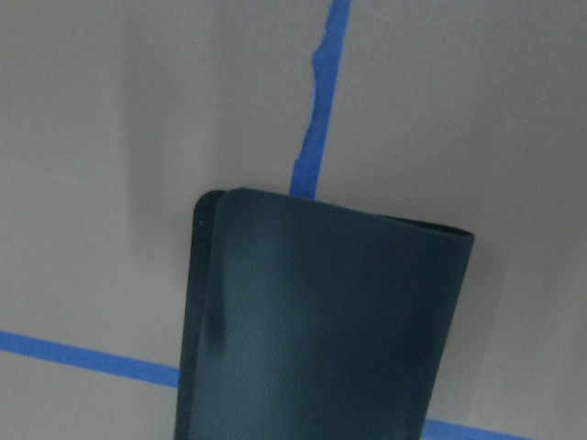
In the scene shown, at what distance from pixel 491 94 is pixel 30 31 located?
0.171 m

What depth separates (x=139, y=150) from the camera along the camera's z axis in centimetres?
16.5

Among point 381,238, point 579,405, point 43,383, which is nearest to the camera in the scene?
point 381,238

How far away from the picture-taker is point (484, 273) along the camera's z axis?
0.535 feet

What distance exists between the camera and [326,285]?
6.23 inches

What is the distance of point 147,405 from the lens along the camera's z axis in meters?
0.193

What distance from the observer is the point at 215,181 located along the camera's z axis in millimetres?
165

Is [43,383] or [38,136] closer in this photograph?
[38,136]

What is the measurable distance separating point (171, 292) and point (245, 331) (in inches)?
1.45

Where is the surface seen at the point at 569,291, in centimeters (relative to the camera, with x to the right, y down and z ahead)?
(10.6, 2.8, 16.2)

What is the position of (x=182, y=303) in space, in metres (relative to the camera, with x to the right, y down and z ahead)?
(-0.047, 0.036, 0.179)

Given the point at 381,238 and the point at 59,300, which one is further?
the point at 59,300

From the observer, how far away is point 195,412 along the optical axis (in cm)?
18.3

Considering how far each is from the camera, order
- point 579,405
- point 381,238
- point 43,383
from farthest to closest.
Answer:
1. point 43,383
2. point 579,405
3. point 381,238

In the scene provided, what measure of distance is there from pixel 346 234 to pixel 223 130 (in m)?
0.060

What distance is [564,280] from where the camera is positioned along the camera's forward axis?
16.1 centimetres

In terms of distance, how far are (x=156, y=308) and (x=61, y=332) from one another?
0.048 metres

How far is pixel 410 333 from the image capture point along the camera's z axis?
15.9 centimetres

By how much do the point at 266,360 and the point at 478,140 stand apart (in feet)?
0.379

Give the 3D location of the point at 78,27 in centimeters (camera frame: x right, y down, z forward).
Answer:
(-8.0, -7.1, 15.7)

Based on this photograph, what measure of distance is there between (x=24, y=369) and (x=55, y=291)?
0.149 feet

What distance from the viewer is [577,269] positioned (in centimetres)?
15.9

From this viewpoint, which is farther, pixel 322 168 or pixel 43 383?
pixel 43 383
